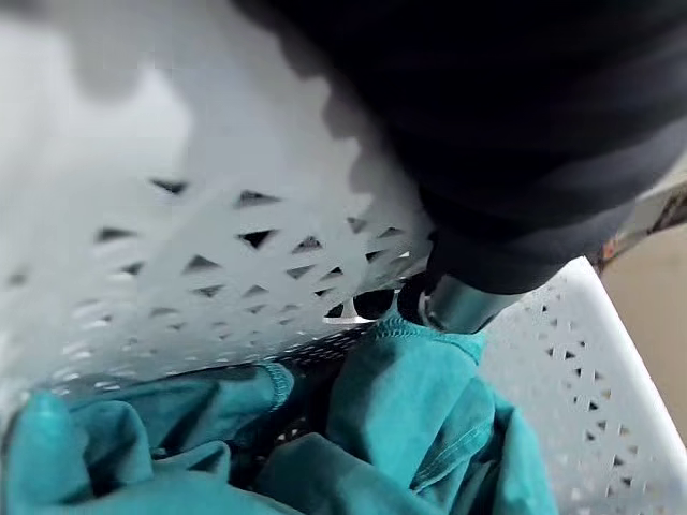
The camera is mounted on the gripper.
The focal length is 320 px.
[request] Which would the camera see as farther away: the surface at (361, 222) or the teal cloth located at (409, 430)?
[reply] The teal cloth located at (409, 430)
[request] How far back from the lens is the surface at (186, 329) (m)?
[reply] 0.089 m
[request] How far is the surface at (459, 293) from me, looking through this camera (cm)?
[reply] 7.7 cm
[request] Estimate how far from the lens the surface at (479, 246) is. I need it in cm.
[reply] 6.2 cm
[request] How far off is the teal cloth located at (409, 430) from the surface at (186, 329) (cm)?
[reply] 9.1 cm
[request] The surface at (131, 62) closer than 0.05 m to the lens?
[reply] Yes
